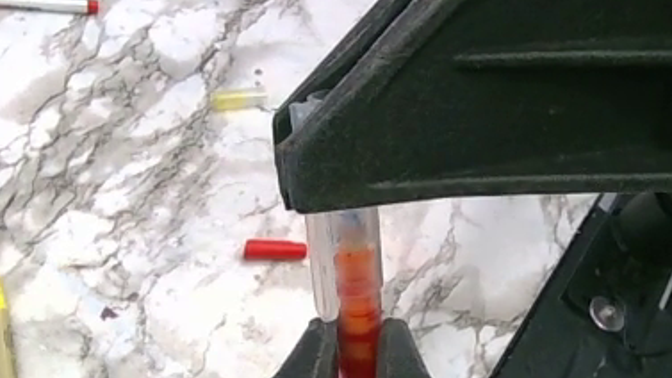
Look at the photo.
If a radar at the camera scanned the scene, which of the translucent barrel at (350, 280) or the slim yellow pen at (2, 371) would give the shorter echo delay?
Answer: the translucent barrel
If someone meant to list the stubby yellow cap at (241, 97) and the translucent barrel at (350, 280) from left to right but mistakenly went right to left, which would they name first, the stubby yellow cap at (241, 97) or the translucent barrel at (350, 280)?
Answer: the translucent barrel
Using a camera frame where z increases straight out from the lens, is the z value of the translucent barrel at (350, 280) smaller than that of the slim yellow pen at (2, 371)?
Answer: yes
Seen from the wrist camera, if the gripper carried a box over to the stubby yellow cap at (241, 97), which way would the gripper move, left or right?
Answer: left
Imagine a barrier running down the right edge of the frame. Which would be nearer to it sideways, the stubby red plastic cap at (277, 250) or the slim yellow pen at (2, 371)?
Answer: the stubby red plastic cap
Suppose a caption reads 'the slim yellow pen at (2, 371) appears on the right side of the translucent barrel at (350, 280)'. Is the caption correct?
Answer: no
